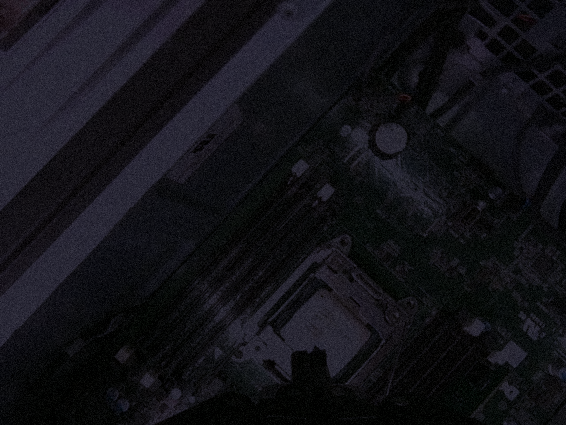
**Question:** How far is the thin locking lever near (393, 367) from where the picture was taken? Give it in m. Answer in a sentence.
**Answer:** From the look of it, the thin locking lever near (393, 367) is 0.208 m from the camera.

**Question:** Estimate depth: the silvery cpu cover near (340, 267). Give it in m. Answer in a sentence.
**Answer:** The camera sees the silvery cpu cover near (340, 267) at a depth of 0.210 m.

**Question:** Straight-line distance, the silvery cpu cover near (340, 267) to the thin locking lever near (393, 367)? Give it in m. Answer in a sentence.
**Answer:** The direct distance between the silvery cpu cover near (340, 267) and the thin locking lever near (393, 367) works out to 0.068 m.

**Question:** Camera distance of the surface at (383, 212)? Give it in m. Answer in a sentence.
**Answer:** The surface at (383, 212) sits 0.218 m from the camera.

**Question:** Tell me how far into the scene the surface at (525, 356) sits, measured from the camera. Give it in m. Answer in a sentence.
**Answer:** The estimated depth of the surface at (525, 356) from the camera is 0.212 m.

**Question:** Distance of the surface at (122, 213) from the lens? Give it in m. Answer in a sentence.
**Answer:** The surface at (122, 213) has a depth from the camera of 0.070 m.

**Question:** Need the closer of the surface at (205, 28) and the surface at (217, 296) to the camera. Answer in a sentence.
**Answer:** The surface at (205, 28) and the surface at (217, 296) differ in depth, and the closer of them is the surface at (205, 28).

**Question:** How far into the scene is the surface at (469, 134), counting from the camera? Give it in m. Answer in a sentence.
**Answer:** The surface at (469, 134) is at a depth of 0.235 m.

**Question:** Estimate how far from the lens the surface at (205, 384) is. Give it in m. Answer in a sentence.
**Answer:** The distance from the camera to the surface at (205, 384) is 0.213 m.

